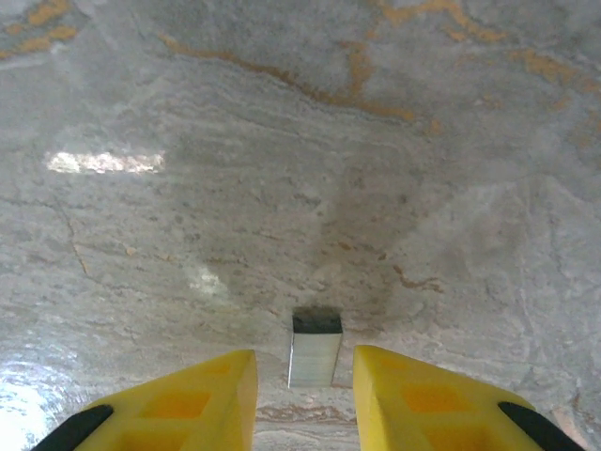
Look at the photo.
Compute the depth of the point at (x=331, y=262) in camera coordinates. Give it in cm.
About 8.4 cm from the camera.
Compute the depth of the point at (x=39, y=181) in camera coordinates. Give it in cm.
About 6.8 cm from the camera.
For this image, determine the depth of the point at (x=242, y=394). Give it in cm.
Depth: 7.4 cm.
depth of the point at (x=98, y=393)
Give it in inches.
About 4.4 in.
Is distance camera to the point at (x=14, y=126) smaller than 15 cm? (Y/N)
Y
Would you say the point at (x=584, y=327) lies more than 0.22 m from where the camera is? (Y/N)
N
